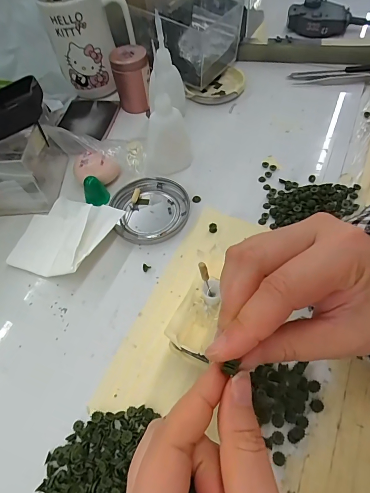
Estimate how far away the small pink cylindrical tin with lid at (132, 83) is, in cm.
41.0
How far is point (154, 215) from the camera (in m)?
0.323
